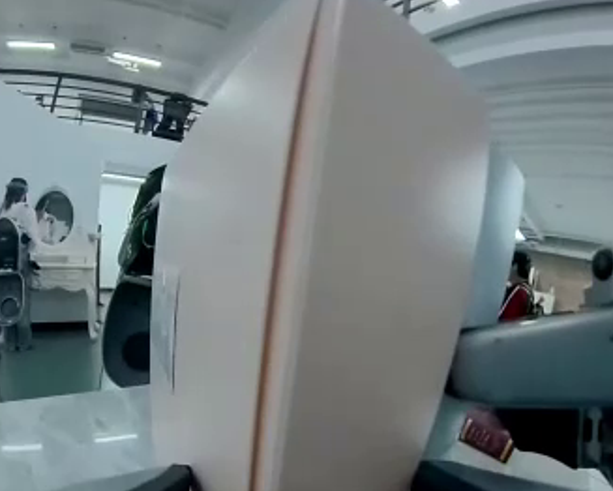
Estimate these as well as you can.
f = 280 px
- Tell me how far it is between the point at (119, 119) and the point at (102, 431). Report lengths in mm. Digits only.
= 5454
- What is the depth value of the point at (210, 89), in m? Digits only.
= 6.446
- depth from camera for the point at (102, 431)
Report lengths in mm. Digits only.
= 302
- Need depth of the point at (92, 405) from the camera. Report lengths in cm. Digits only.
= 35.9
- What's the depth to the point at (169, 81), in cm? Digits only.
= 688.3
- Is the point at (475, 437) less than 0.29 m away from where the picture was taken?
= nope
